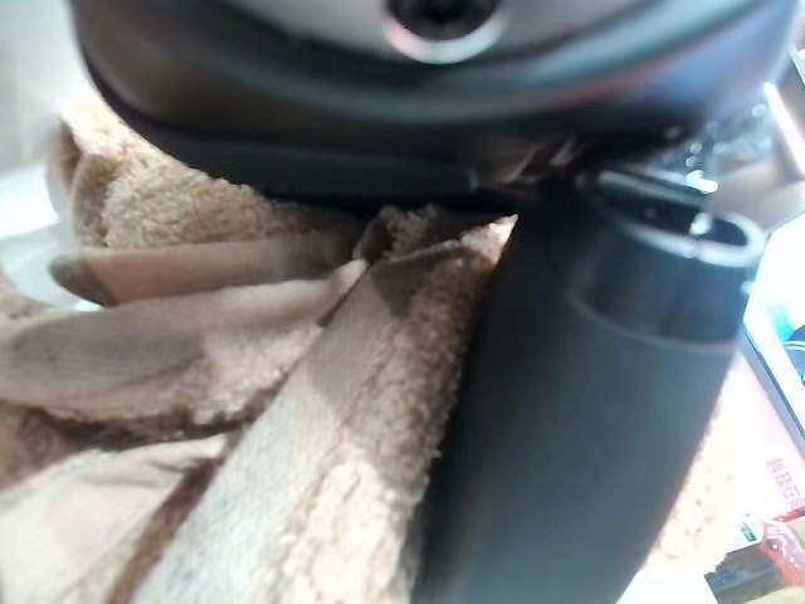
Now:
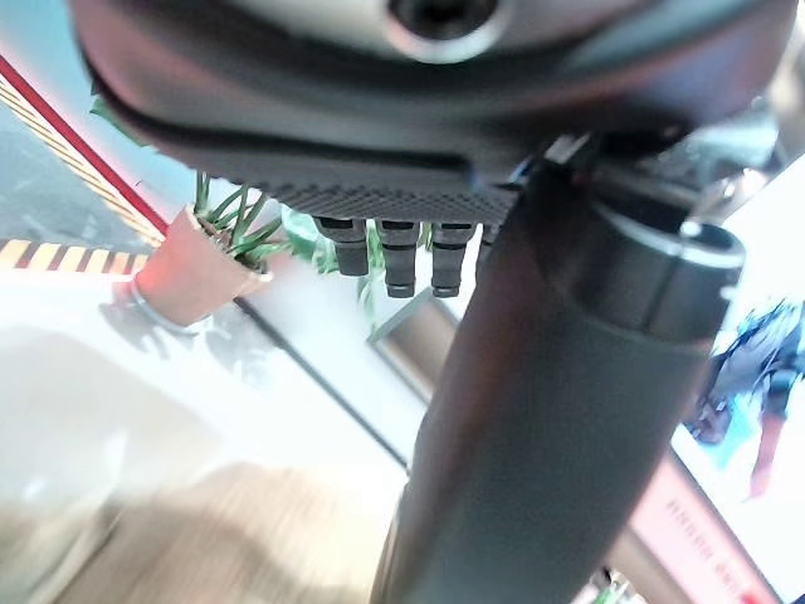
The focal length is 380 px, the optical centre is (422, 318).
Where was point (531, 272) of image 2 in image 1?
on the gripper
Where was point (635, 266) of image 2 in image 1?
on the gripper
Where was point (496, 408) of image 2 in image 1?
on the gripper
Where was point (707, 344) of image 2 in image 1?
on the gripper
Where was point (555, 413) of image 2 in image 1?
on the gripper
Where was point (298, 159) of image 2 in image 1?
on the gripper
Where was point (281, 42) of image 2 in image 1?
on the gripper
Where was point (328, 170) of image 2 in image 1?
on the gripper
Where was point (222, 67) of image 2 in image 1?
on the gripper
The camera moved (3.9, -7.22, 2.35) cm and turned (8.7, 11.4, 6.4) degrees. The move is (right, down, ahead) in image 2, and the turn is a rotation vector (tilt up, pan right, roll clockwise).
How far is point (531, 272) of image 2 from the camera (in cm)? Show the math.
Same point in image 1: it moves with the camera, so can't triangulate
Depth by eye ≈ 6.1 cm
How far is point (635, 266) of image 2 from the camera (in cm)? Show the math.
Same point in image 1: it moves with the camera, so can't triangulate
Depth by eye ≈ 5.2 cm
